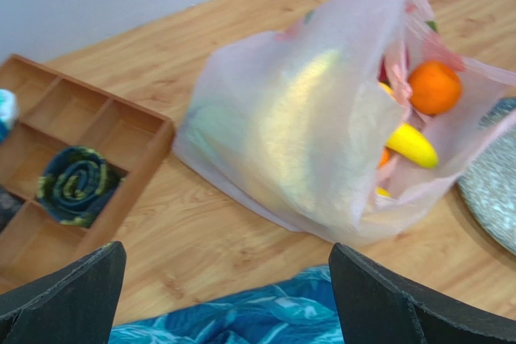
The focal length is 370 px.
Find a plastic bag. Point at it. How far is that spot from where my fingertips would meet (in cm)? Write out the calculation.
Where the fingertips would meet: pixel (226, 254), depth ≈ 14.9 cm
Plastic bag: pixel (294, 117), depth ≈ 37.3 cm
Ahead = object depth - fingertip depth = 37.3 - 14.9 = 22.4 cm
Right of the fingertips ≈ 6.8 cm
Down from the fingertips ≈ -11.0 cm
Straight-line distance = √(ahead² + right² + down²) = √(22.4² + 6.8² + (-11.0)²) = 25.9 cm
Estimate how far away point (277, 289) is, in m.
0.408
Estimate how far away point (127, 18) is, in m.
0.587
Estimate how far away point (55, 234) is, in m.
0.441
